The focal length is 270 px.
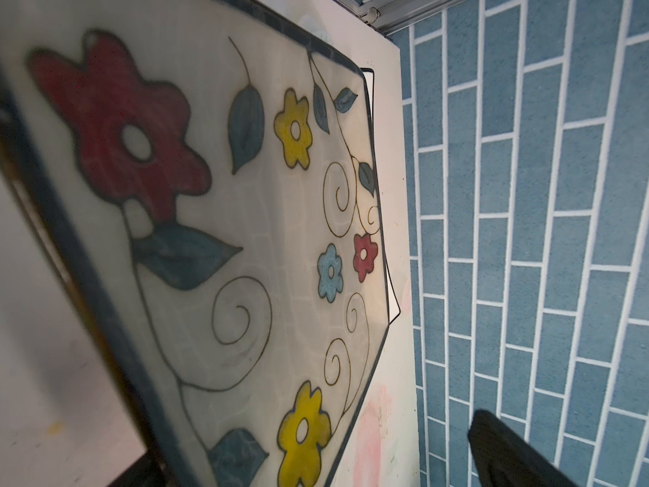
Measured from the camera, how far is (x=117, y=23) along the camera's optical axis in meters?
0.079

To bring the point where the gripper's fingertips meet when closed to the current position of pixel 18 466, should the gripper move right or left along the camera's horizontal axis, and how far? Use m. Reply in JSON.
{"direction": "left", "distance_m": 0.111}

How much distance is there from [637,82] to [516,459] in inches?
14.69

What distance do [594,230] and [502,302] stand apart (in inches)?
5.21

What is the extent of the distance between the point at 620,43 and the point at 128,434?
1.552 feet

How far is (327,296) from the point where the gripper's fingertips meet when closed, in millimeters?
102

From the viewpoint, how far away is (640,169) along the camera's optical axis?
0.884ft

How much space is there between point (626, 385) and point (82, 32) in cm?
54.7

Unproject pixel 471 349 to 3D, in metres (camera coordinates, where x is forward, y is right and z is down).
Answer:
(0.415, 0.235, 0.159)

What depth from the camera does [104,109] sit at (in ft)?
0.249

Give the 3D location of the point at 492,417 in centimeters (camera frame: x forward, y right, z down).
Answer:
(8.3, 5.5, 5.3)

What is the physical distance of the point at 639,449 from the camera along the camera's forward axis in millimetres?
321

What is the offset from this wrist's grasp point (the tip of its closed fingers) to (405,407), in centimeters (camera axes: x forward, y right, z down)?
(32.8, 12.6, 19.2)

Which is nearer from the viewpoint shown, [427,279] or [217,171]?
[217,171]

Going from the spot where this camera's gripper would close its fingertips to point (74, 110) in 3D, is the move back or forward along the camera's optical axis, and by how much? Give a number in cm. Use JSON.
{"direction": "back", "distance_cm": 2.1}

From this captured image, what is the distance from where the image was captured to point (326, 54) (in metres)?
0.190

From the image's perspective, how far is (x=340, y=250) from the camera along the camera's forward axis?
0.677 feet

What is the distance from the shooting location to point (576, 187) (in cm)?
30.1

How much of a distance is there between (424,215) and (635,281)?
0.247 m

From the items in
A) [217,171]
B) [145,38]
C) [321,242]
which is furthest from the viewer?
[321,242]

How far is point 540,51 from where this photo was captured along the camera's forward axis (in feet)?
0.962

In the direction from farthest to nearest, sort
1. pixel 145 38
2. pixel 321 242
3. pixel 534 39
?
pixel 534 39, pixel 321 242, pixel 145 38

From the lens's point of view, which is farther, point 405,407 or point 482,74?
point 405,407

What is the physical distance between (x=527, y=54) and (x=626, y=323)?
0.314m

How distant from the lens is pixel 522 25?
297 millimetres

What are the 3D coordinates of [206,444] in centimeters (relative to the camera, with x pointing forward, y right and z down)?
(11.3, -4.9, 7.9)

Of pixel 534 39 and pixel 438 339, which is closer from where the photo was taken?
pixel 534 39
